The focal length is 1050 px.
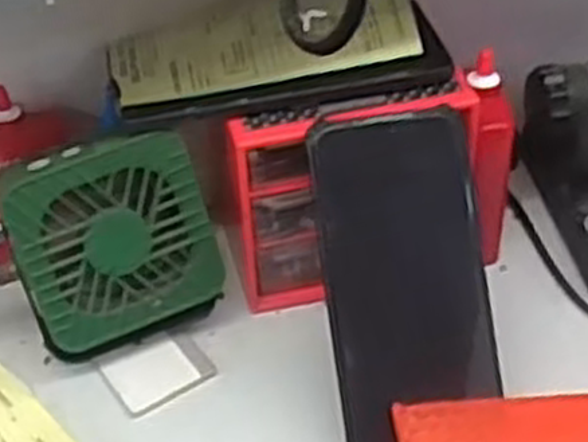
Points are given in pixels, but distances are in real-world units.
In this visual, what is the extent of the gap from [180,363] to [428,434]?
142mm

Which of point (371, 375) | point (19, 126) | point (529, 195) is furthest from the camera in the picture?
point (529, 195)

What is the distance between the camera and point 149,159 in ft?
1.71

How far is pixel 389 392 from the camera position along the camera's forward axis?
50.3 cm

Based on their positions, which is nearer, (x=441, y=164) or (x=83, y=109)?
(x=441, y=164)

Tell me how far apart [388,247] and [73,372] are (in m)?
0.18

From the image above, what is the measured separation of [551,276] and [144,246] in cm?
23.0

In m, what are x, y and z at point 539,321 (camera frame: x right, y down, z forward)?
(0.127, 0.052, 0.557)

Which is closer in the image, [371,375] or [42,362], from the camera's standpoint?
[371,375]

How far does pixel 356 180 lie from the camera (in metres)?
0.51

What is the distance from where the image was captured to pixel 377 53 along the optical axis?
53.2 centimetres

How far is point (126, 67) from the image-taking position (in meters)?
0.54

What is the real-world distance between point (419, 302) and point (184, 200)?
128mm

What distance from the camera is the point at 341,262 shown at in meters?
0.50

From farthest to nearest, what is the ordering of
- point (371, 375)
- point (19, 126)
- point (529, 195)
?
point (529, 195) > point (19, 126) > point (371, 375)

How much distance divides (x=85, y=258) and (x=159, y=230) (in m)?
0.04

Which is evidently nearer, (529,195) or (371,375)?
(371,375)

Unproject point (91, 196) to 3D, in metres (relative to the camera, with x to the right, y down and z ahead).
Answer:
(-0.100, -0.012, 0.518)

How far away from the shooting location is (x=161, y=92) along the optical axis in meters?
0.53

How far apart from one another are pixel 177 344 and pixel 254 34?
169 millimetres

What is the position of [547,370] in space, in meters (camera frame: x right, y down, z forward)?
(0.124, 0.073, 0.524)

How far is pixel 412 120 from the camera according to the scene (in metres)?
0.51

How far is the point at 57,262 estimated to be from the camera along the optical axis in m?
0.52
